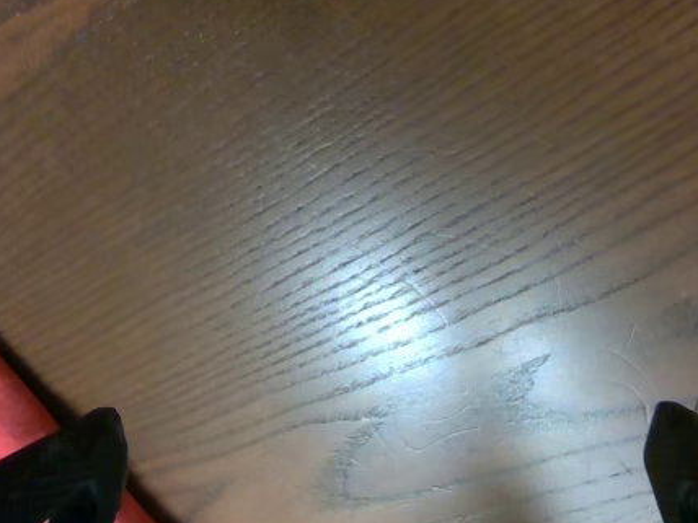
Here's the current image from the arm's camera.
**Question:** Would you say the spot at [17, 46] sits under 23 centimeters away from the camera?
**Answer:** yep

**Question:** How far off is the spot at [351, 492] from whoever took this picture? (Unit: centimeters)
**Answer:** 25.0 centimeters

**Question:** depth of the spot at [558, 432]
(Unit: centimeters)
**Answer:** 22.2 centimeters

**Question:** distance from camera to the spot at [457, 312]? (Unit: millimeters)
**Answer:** 201 millimeters

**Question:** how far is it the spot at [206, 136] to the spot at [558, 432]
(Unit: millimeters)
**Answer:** 185 millimeters

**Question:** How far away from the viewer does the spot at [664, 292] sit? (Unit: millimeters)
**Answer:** 189 millimeters

